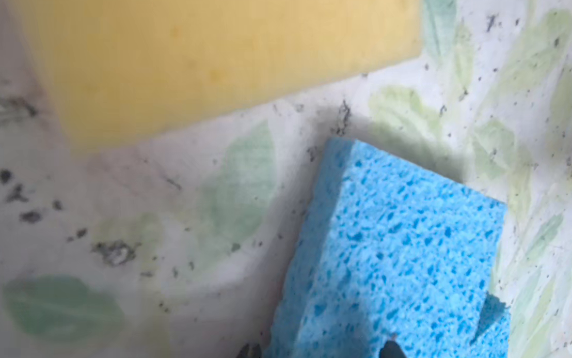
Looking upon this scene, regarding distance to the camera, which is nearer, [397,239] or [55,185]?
[55,185]

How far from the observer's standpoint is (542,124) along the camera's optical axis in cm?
15.3

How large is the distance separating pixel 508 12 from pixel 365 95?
72 millimetres

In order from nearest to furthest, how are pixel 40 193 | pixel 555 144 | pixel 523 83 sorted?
pixel 40 193 < pixel 523 83 < pixel 555 144

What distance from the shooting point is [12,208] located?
69mm

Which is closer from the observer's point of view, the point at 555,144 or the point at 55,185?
the point at 55,185

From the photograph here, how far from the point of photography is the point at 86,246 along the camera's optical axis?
3.00 inches

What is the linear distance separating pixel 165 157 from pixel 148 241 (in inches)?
0.72

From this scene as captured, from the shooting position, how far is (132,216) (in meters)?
0.079

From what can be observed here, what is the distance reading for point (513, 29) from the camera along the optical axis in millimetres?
123

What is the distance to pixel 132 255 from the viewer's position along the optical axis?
81 mm

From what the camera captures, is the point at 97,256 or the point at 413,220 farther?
the point at 413,220

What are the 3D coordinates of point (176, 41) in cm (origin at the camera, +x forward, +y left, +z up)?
(5.4, 1.6, 1.9)

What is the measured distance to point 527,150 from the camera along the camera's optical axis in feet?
0.500

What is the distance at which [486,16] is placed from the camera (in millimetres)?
114

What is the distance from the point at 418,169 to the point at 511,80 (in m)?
0.073

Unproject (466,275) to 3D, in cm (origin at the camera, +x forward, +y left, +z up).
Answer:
(11.3, -6.2, -3.1)

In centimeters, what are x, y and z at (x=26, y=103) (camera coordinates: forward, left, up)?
(6.5, 4.4, 1.2)

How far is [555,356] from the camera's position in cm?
26.5

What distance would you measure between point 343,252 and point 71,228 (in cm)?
5.9

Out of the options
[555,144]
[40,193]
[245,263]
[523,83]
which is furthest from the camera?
[555,144]
